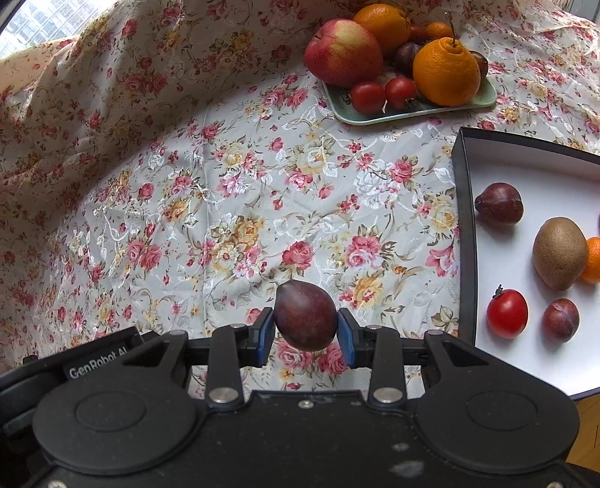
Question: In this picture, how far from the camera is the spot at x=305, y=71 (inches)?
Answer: 11.0 inches.

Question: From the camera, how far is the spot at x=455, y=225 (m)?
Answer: 0.201 meters.

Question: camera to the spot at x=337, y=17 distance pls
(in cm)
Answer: 24.6 centimeters.

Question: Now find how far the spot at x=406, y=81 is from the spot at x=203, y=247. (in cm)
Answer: 24.5 centimeters.

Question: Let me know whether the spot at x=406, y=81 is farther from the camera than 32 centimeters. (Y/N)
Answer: N.

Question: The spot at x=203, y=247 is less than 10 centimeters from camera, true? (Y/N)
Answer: N.

